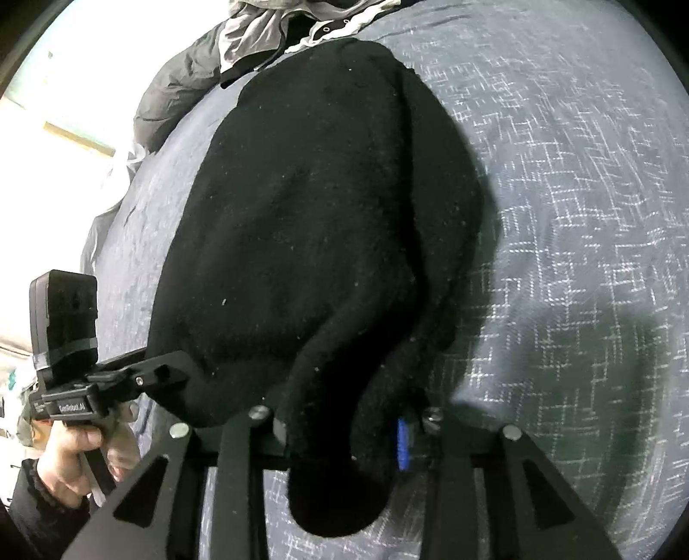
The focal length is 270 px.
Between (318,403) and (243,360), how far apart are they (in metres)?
0.064

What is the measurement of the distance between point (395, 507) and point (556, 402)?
7.5 centimetres

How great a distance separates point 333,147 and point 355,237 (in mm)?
64

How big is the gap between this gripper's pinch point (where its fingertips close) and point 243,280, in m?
0.074

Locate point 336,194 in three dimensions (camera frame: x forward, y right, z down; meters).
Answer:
(0.121, -0.004, -0.049)

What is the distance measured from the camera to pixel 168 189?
359 millimetres

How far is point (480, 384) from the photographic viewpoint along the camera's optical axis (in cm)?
8.6

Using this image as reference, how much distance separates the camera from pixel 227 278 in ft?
0.479

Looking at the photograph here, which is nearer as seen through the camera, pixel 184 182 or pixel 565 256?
pixel 565 256

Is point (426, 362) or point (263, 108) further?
point (263, 108)

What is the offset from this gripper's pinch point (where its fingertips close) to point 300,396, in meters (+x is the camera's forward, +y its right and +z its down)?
(-0.047, -0.016, -0.004)

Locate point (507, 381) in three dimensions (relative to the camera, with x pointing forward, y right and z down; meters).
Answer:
(0.080, 0.059, 0.031)

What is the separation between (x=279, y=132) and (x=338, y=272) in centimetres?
13.1

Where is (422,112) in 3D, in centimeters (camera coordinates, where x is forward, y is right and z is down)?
(12.8, 4.8, -11.2)

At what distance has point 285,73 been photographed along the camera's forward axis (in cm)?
19.7

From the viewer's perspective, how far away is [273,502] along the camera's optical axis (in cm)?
11.1

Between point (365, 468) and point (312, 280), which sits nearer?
point (365, 468)

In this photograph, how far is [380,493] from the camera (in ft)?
0.264

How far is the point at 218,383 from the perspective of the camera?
0.438 ft

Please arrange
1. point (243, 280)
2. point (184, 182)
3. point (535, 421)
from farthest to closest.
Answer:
1. point (184, 182)
2. point (243, 280)
3. point (535, 421)

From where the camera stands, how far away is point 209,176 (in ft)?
0.648

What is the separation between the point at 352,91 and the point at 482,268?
14.7cm

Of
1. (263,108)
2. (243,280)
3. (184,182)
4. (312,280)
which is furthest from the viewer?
(184,182)

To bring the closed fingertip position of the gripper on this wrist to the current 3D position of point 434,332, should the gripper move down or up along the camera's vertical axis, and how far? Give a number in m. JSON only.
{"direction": "up", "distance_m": 0.023}

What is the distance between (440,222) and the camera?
0.103 meters

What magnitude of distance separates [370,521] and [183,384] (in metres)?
0.133

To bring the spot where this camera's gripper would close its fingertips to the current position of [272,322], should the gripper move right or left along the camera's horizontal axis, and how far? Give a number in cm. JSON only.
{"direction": "left", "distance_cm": 3.5}
